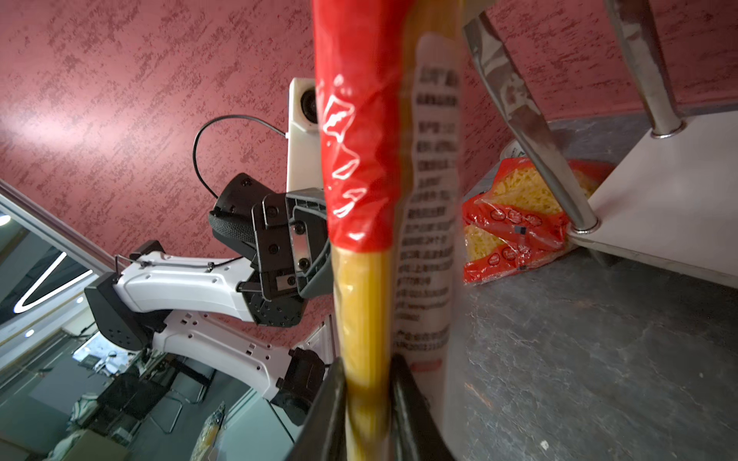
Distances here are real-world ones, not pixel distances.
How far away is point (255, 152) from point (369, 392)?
2.136 feet

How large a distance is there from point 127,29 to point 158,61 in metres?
0.07

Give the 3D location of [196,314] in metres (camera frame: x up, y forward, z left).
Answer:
(-0.131, 0.400, 0.259)

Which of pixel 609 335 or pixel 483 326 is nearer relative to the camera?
pixel 609 335

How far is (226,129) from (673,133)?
2.519 feet

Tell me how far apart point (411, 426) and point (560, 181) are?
0.33m

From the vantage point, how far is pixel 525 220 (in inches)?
14.32

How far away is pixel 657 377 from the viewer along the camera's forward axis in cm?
24.4

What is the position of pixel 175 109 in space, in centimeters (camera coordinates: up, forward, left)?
(23.9, 57.9, 42.1)

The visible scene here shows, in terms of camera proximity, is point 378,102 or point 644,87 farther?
point 644,87

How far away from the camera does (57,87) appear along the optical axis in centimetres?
53.2

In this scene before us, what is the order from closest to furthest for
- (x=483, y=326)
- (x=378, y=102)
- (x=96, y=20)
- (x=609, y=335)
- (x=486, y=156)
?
(x=378, y=102)
(x=609, y=335)
(x=483, y=326)
(x=96, y=20)
(x=486, y=156)

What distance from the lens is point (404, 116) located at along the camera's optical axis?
0.06 meters

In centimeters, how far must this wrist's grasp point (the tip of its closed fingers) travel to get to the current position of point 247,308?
24.3

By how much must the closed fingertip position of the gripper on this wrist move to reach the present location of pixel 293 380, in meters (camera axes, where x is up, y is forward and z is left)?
(-0.181, 0.314, 0.111)

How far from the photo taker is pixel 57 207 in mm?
583

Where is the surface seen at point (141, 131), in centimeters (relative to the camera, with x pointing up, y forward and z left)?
(19.3, 57.7, 49.7)

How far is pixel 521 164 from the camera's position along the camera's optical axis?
1.470 ft

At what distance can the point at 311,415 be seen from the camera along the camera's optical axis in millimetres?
69

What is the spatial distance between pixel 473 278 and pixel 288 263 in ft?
1.22

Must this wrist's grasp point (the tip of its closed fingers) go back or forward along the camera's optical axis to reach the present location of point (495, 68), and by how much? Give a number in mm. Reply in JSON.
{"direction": "forward", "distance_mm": 156}

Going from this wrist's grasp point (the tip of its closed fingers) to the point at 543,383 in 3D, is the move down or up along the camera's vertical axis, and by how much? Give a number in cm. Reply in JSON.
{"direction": "down", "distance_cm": 12.4}

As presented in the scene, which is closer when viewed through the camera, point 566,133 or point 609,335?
point 609,335

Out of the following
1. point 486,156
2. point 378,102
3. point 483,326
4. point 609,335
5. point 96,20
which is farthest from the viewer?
point 486,156

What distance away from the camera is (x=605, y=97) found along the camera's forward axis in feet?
1.74

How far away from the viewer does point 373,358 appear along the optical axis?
0.07 meters

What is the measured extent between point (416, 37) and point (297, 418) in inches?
19.43
